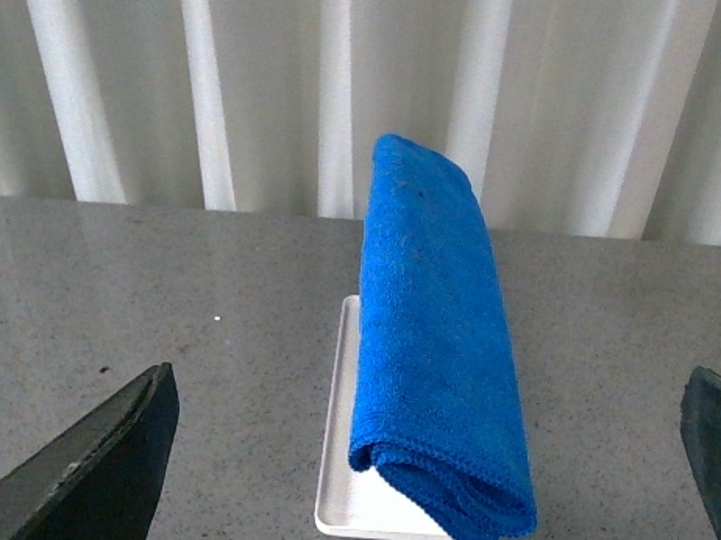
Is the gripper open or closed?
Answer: The gripper is open.
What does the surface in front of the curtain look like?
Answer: Grey and speckled
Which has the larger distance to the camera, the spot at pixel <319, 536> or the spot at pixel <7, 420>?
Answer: The spot at pixel <7, 420>
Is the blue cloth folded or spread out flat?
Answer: Folded
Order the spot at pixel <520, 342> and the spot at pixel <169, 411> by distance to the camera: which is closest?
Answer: The spot at pixel <169, 411>
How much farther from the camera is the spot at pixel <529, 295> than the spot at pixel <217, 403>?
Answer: 13.9 centimetres
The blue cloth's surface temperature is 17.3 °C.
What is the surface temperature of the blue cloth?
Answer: 17.3 °C
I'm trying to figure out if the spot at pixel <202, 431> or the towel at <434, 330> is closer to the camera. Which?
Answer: The towel at <434, 330>
